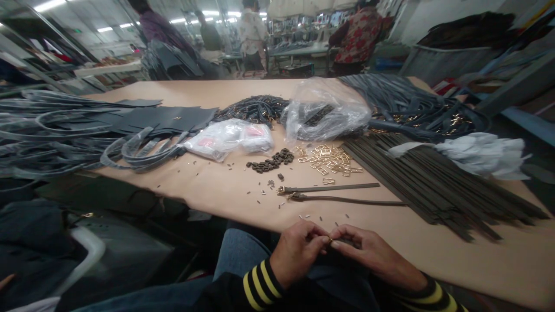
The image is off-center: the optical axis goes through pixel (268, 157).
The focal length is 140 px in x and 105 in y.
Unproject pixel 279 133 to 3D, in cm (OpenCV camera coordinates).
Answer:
(4.3, -13.0, 55.0)

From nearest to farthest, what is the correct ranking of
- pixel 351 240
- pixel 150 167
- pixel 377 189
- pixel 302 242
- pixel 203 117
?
pixel 302 242 → pixel 351 240 → pixel 377 189 → pixel 150 167 → pixel 203 117

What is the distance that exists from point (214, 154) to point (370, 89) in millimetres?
865

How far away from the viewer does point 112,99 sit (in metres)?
1.409

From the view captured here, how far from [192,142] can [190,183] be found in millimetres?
204

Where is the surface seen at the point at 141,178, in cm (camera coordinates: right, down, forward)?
(-41.3, 8.8, 44.6)

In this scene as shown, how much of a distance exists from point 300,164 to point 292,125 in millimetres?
182

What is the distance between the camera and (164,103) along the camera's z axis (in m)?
1.360

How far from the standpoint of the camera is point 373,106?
2.057 ft

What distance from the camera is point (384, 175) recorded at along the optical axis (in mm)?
351

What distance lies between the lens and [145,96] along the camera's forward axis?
141.5 cm

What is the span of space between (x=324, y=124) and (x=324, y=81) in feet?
0.517

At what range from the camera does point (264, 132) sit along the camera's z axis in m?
0.506

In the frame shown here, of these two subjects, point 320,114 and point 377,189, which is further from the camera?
point 320,114

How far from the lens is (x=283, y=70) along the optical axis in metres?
2.053

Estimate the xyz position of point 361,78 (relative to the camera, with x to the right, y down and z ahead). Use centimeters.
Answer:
(56.4, -64.6, 83.5)

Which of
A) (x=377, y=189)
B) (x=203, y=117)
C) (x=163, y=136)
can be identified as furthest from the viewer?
(x=203, y=117)

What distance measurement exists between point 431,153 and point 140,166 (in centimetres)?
84.7

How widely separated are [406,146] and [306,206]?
344mm

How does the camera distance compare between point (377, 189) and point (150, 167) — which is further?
point (150, 167)

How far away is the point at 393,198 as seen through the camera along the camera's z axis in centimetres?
31.4

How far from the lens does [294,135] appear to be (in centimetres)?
45.1

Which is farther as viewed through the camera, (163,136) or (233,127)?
(163,136)
